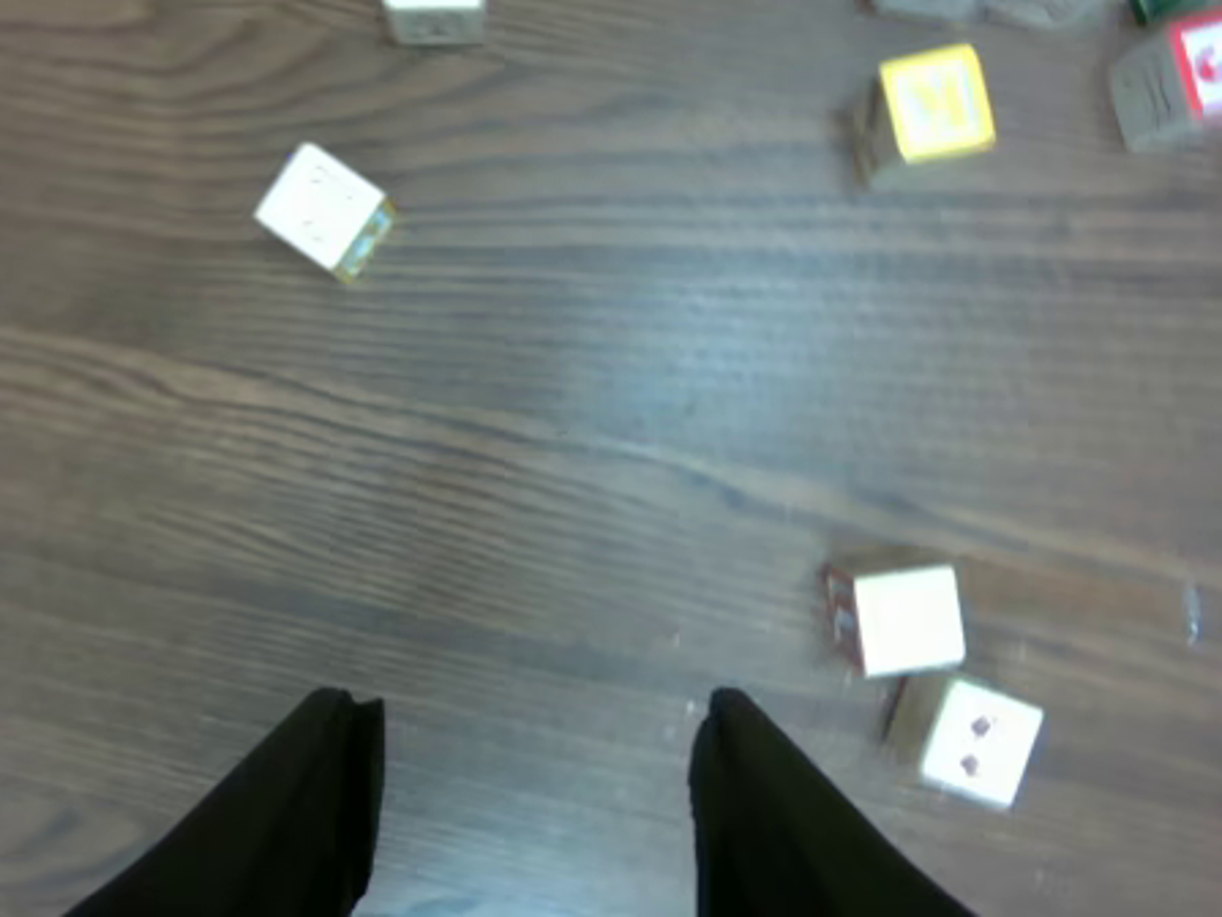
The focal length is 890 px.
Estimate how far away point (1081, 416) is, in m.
0.297
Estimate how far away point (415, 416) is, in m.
0.305
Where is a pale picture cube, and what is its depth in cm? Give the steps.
Position in the image: (325, 211)
Edge pixels: (279, 178), (375, 245)
Size in the image = √((375 − 279)² + (245 − 178)²) = 117 px
Actual size ≈ 3.6 cm
Distance from the camera = focal length × actual size / size in the image = 890 × 3.6 / 117 = 27.4 cm
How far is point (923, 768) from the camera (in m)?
0.268
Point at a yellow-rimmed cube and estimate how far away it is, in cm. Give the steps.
Position in the image: (926, 121)
Edge pixels: (906, 59), (931, 160)
Size in the image = √((931 − 906)² + (160 − 59)²) = 104 px
Actual size ≈ 3.2 cm
Distance from the camera = focal length × actual size / size in the image = 890 × 3.2 / 104 = 27.4 cm
